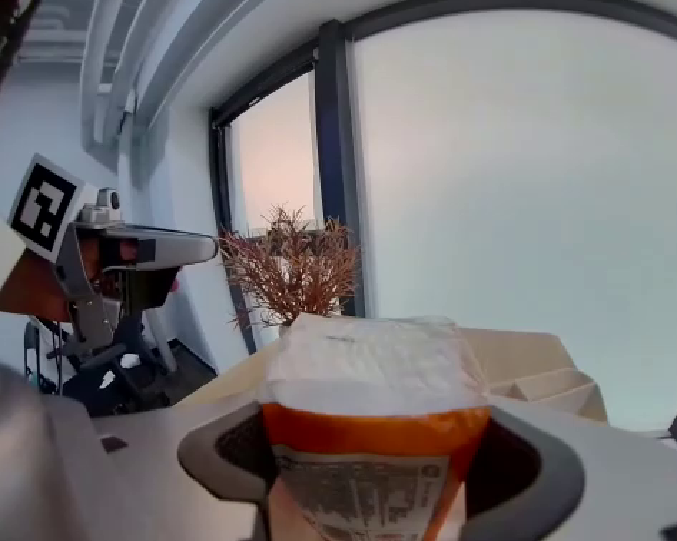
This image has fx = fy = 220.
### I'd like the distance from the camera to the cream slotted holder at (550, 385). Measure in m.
The camera is 0.201 m from the cream slotted holder at (550, 385).

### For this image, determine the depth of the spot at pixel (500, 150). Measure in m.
Its depth is about 0.497 m.

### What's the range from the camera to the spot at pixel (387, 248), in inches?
Somewhere near 31.8 in.

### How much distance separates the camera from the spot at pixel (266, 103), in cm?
94.1 cm, roughly.

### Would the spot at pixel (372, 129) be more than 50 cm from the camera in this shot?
Yes

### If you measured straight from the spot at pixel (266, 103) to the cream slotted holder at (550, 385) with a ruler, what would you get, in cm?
Straight line: 141.6 cm.

